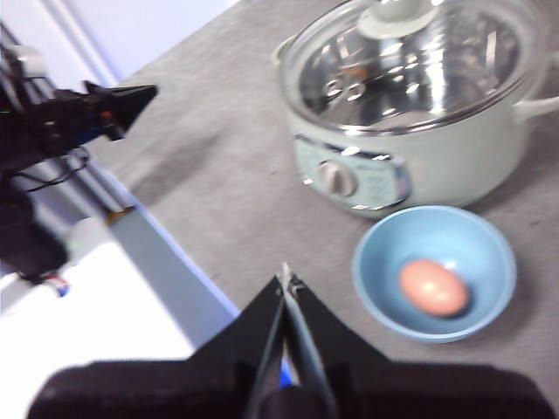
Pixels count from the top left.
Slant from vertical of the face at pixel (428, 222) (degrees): 18
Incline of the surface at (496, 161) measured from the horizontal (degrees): 88
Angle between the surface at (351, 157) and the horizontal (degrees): 69
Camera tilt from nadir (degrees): 42
